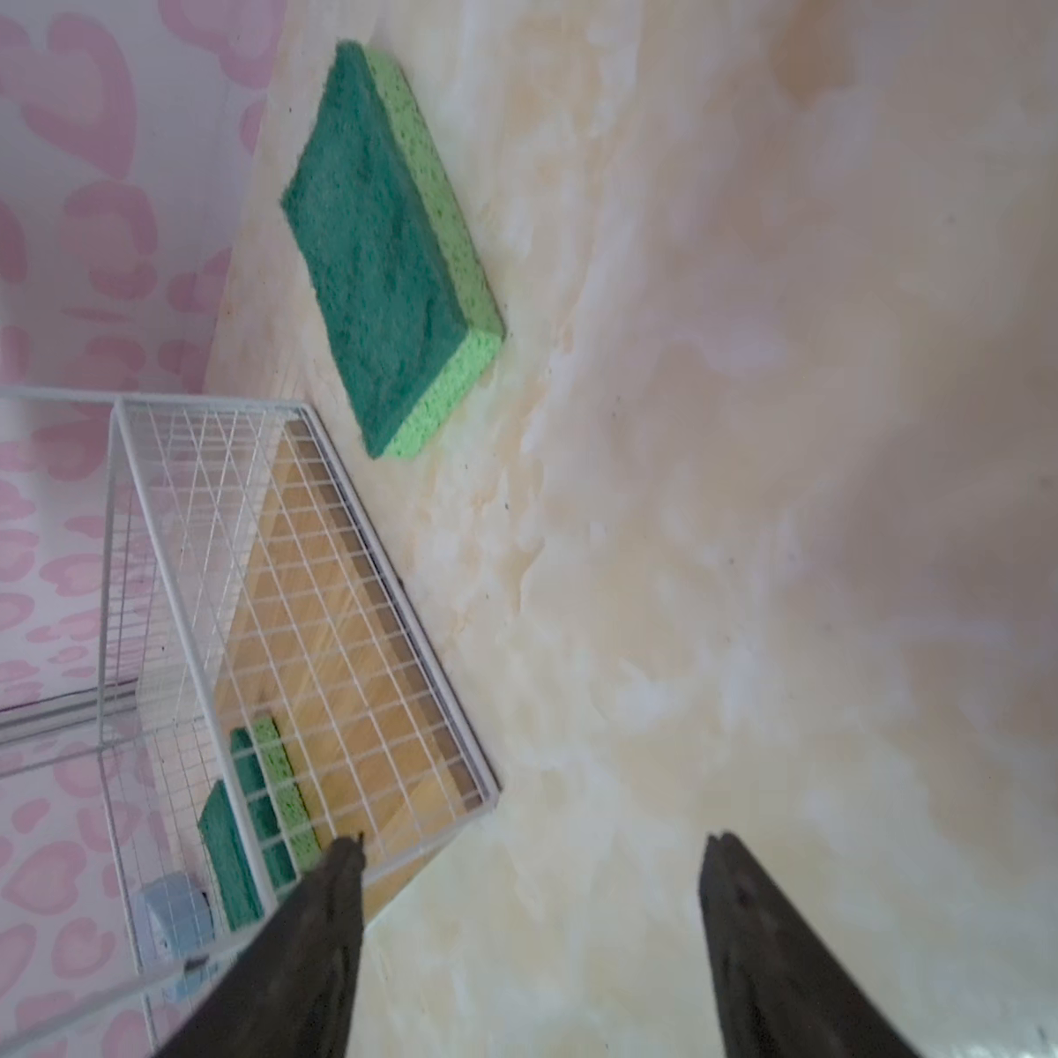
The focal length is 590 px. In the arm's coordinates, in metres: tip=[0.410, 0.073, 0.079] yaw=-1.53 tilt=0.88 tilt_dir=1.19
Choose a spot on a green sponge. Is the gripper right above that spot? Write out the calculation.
Green sponge: pixel (413, 321)
Where the gripper would land: (750, 728)
Error right in the image ≈ -0.109 m
Error up in the image ≈ 0.100 m
Image right, in the arm's axes = (cos(yaw), sin(yaw)) = (cos(-1.53), sin(-1.53)) = (0.041, -0.999)
Image up, in the arm's axes = (-sin(yaw), cos(yaw)) = (0.999, 0.041)
Move = error right × image right + error up × image up = -0.109 × (0.041, -0.999) + 0.100 × (0.999, 0.041) = (0.095, 0.113) m
Target = tip + move = (0.410, 0.073) + (0.095, 0.113) = (0.505, 0.186) m
Distance to move = √(0.095² + 0.113²) = 0.148 m
Lined up (within 0.02 m)? 0.148 ≥ 0.02, so no
